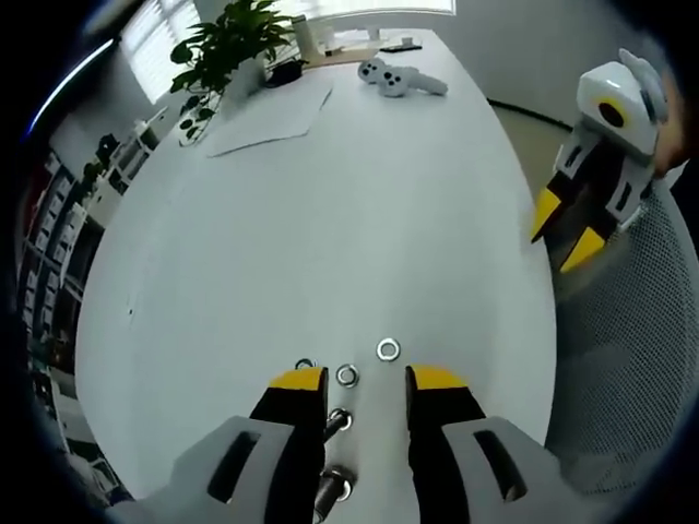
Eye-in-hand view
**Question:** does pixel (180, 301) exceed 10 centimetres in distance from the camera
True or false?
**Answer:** True

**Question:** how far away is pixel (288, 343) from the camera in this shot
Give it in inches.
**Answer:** 7.6 inches

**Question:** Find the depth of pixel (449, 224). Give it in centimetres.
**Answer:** 21.8 centimetres

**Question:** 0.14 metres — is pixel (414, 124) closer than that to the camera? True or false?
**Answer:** False

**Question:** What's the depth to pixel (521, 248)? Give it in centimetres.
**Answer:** 19.5 centimetres

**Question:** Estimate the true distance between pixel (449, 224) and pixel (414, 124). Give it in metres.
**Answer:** 0.190 metres

